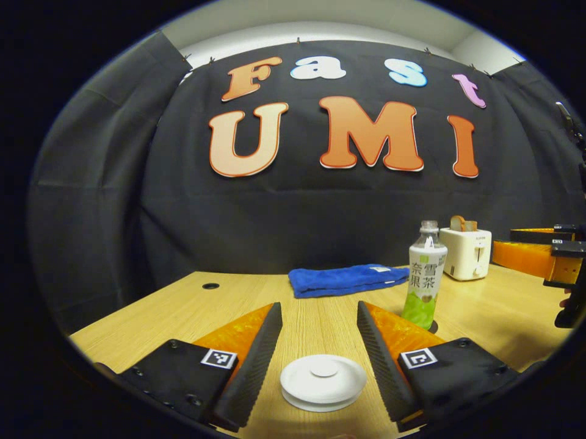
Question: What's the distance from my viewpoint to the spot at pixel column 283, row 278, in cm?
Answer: approx. 66.1 cm

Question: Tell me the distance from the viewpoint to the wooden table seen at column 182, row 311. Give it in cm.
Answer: approx. 37.6 cm

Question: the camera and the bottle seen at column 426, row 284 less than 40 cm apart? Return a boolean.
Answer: true

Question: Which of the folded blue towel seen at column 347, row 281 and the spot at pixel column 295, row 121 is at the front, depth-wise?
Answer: the folded blue towel seen at column 347, row 281

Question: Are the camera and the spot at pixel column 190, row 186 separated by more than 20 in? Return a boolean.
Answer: true

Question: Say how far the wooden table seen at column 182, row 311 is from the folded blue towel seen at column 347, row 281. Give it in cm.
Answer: approx. 45.3 cm

